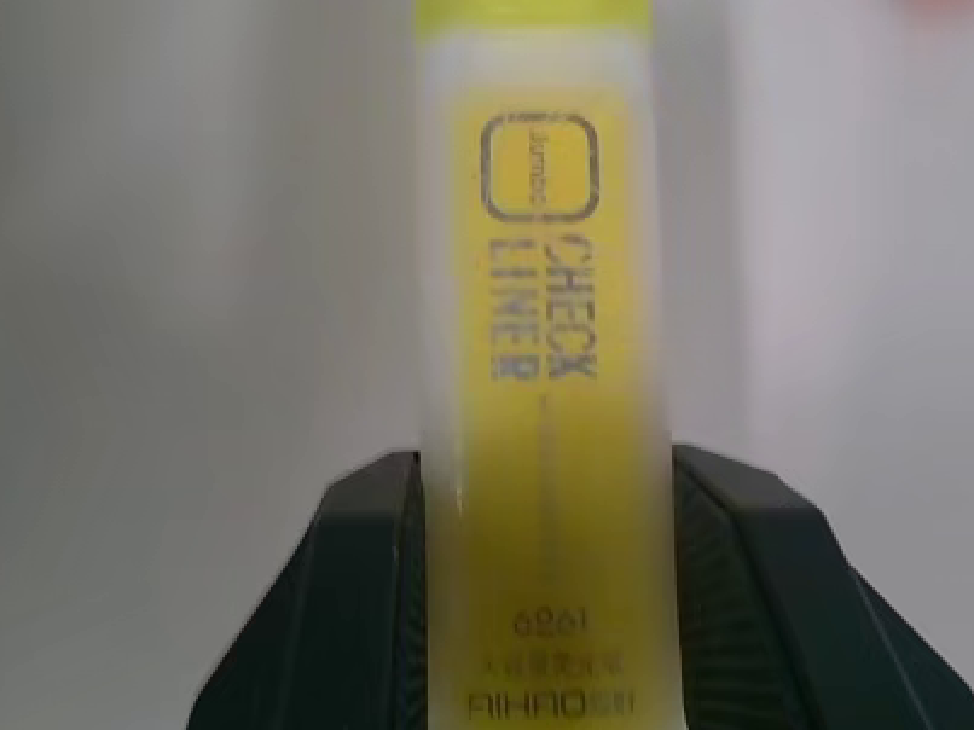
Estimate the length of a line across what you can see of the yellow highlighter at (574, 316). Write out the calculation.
Real size: about 2.2 cm
Edge pixels: (424, 320), (656, 314)
Size in the image = sqrt((656 - 424)^2 + (320 - 314)^2) = 232 px
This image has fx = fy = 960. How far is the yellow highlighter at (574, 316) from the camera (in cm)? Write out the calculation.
Distance from the camera = focal length * real size / size in the image = 960 * 2.2 / 232 = 9.1 cm
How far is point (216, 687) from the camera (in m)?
0.065
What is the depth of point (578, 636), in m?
0.086
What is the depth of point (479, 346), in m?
0.087
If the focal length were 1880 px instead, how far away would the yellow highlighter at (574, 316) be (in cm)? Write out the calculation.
Distance from the camera = focal length * real size / size in the image = 1880 * 2.2 / 232 = 17.8 cm
